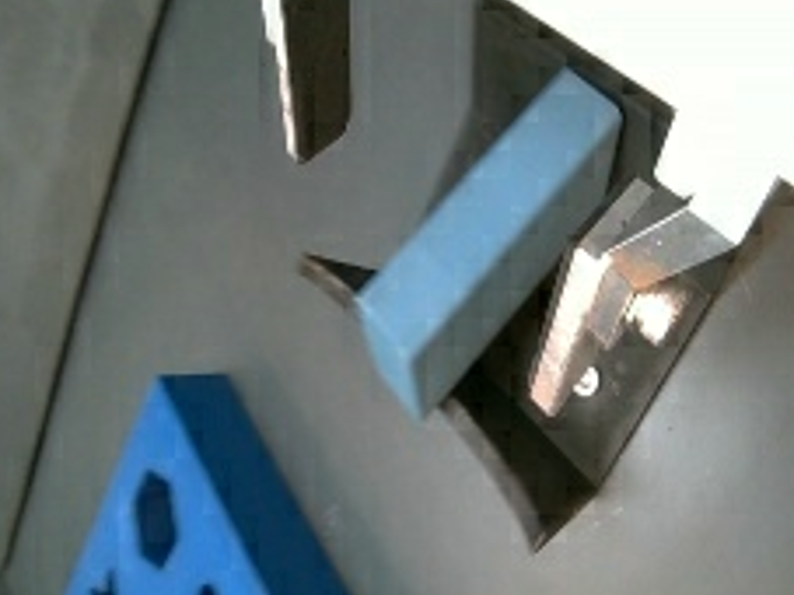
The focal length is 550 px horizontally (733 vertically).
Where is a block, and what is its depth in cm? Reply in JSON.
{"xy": [456, 281], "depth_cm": 17.0}
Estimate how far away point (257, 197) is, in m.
0.34
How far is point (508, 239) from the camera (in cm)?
17.5
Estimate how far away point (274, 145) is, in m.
0.33
